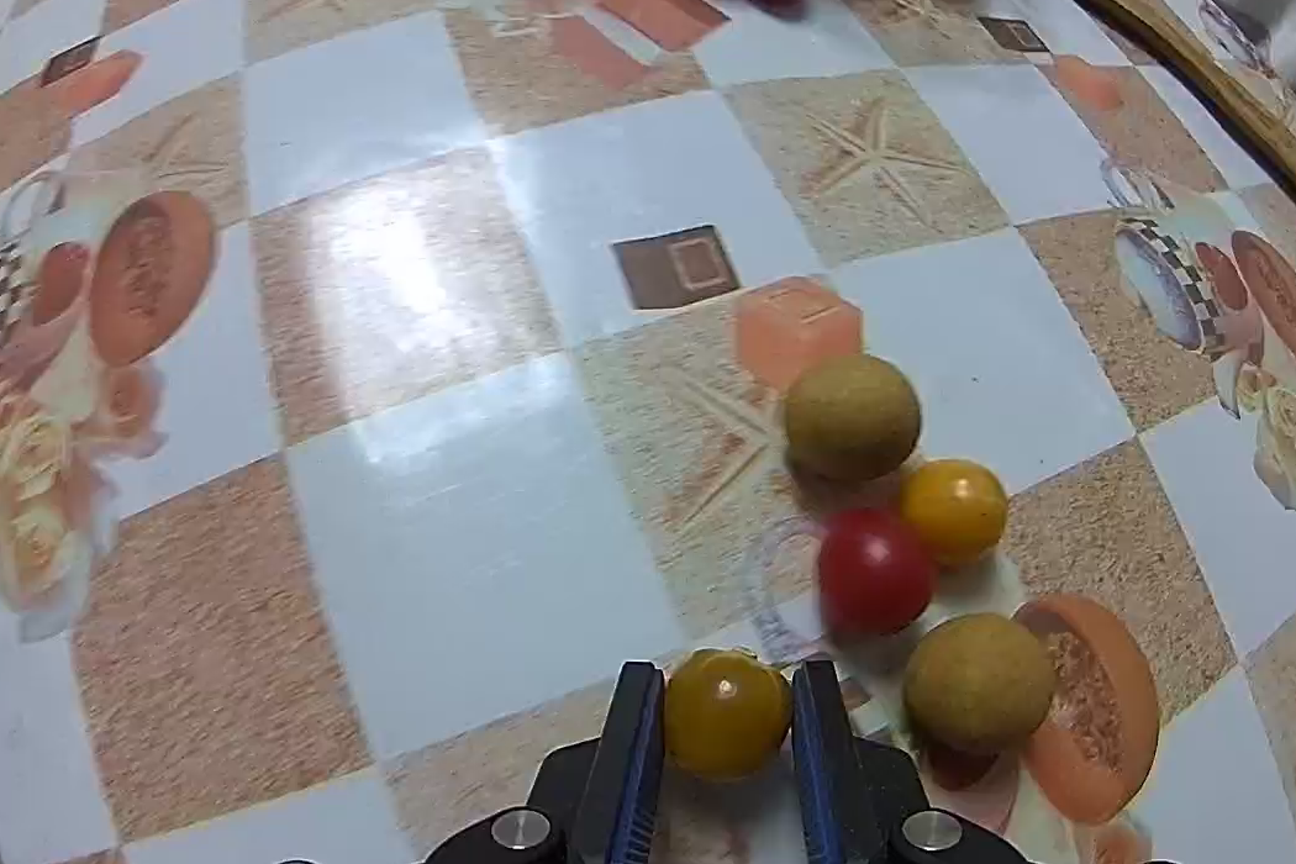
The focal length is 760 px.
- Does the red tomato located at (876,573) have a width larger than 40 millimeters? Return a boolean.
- false
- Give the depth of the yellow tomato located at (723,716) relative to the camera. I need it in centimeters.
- 11.5 centimeters
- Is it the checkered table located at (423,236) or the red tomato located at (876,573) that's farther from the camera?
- the checkered table
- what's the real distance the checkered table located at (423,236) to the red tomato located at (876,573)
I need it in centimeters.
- 12.4 centimeters
